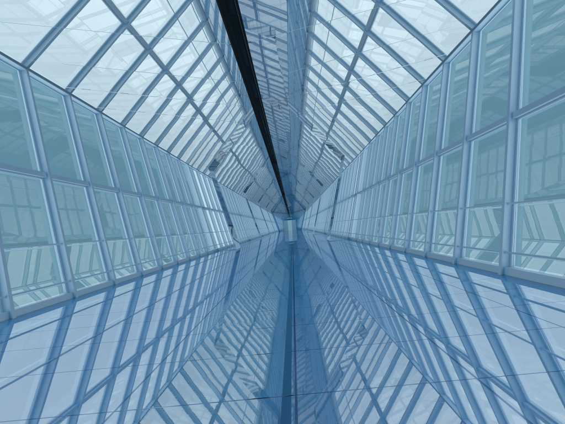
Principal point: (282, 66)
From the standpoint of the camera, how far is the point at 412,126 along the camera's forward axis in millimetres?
29529

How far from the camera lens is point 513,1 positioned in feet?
25.9

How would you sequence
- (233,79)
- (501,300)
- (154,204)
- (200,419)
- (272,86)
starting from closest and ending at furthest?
1. (200,419)
2. (501,300)
3. (233,79)
4. (272,86)
5. (154,204)

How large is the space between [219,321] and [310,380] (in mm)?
2402

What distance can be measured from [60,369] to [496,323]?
3450 millimetres

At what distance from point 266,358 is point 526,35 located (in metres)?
41.7

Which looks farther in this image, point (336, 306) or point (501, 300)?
point (336, 306)

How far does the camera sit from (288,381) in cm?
282

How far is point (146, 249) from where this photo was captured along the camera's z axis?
2656 cm

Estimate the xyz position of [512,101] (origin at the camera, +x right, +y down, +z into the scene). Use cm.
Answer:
(362, 55, 733)

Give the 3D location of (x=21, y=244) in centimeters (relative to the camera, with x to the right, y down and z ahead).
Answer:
(-1738, 1183, 3109)

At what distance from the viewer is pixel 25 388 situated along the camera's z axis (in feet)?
10.3

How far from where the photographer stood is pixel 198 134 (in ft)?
50.6

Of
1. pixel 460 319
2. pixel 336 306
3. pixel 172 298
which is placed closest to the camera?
pixel 460 319

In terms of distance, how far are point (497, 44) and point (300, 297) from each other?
3625 centimetres

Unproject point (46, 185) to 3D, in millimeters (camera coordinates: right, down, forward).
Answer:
(-4568, 2306, 9025)

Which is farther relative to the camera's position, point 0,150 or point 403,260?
point 0,150

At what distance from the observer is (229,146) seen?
676 inches

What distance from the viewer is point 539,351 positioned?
2970 millimetres

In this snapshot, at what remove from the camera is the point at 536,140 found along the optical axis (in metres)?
32.9

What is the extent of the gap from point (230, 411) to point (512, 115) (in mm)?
6235

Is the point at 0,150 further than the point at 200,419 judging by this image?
Yes

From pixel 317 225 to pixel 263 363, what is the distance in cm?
4113
